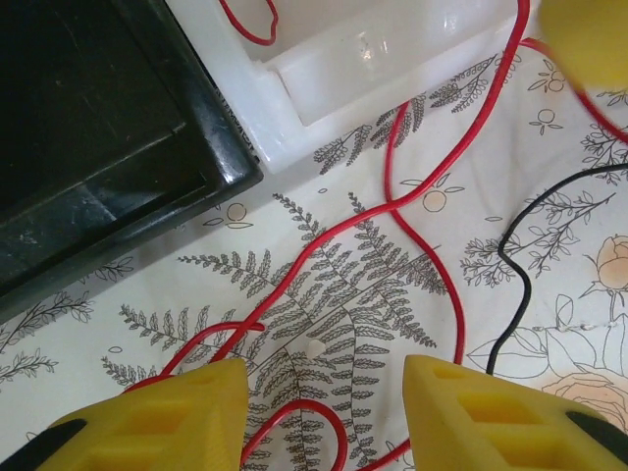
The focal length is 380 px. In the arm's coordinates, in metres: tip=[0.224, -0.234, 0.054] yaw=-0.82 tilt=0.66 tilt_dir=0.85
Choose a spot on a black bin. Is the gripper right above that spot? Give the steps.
Black bin: at (211, 137)
Where the gripper would land: (333, 358)
Offset right in the picture: about -0.030 m
Offset up in the picture: about 0.062 m
Picture right, in the arm's axes = (cos(yaw), sin(yaw)) = (cos(-0.82), sin(-0.82)) = (0.682, -0.731)
Picture up, in the arm's axes = (-sin(yaw), cos(yaw)) = (0.731, 0.682)
Move = offset right * picture right + offset up * picture up = -0.030 * (0.682, -0.731) + 0.062 * (0.731, 0.682) = (0.025, 0.064) m
New position = tip + move = (0.224, -0.234) + (0.025, 0.064) = (0.249, -0.170) m
Length of the move = sqrt(0.025^2 + 0.064^2) = 0.069 m
Lined up (within 0.02 m)? 0.069 >= 0.02, so no
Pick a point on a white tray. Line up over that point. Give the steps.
White tray: at (373, 82)
Where the gripper would land: (333, 358)
Offset right in the picture: about 0.015 m
Offset up in the picture: about 0.080 m
Picture right, in the arm's axes = (cos(yaw), sin(yaw)) = (cos(-0.82), sin(-0.82)) = (0.682, -0.731)
Picture up, in the arm's axes = (-sin(yaw), cos(yaw)) = (0.731, 0.682)
Move = offset right * picture right + offset up * picture up = 0.015 * (0.682, -0.731) + 0.080 * (0.731, 0.682) = (0.069, 0.044) m
New position = tip + move = (0.224, -0.234) + (0.069, 0.044) = (0.293, -0.190) m
Length of the move = sqrt(0.069^2 + 0.044^2) = 0.082 m
Lined up before moving (within 0.02 m)? 0.082 >= 0.02, so no
